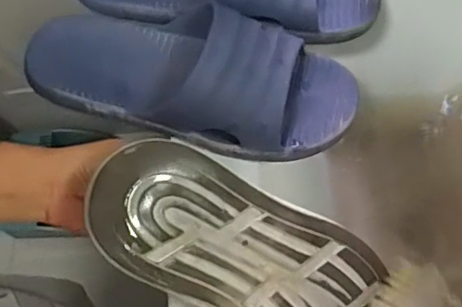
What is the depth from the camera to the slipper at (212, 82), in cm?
45.8
